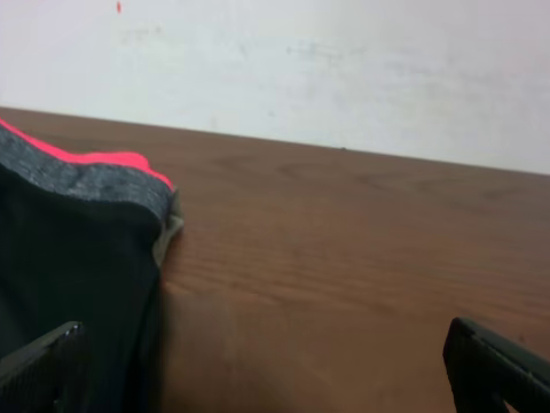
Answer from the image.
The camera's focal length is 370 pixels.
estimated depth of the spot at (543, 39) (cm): 53.0
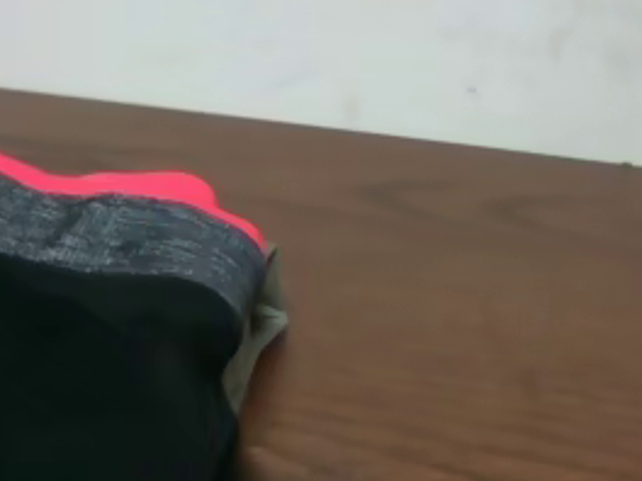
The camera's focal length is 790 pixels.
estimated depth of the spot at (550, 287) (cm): 43.7
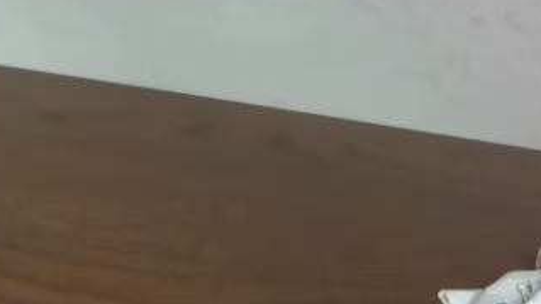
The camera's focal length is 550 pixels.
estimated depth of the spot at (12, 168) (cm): 40.9
